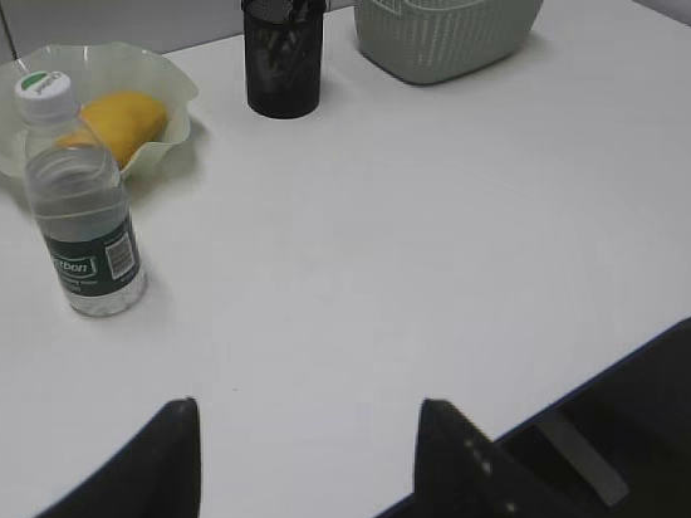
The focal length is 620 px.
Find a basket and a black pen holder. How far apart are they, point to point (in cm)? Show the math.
Basket: pixel (444, 38), depth ≈ 64.0 cm
Black pen holder: pixel (283, 60), depth ≈ 58.9 cm
Gap in the image plane ≈ 17.0 cm
Depth gap = 64.0 − 58.9 = 5.1 cm
Straight-line distance = √(gap in the image plane² + depth gap²) = √(17.0² + 5.1²) = 17.7 cm
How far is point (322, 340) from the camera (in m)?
0.44
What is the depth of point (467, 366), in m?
0.43
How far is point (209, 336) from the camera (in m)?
0.44
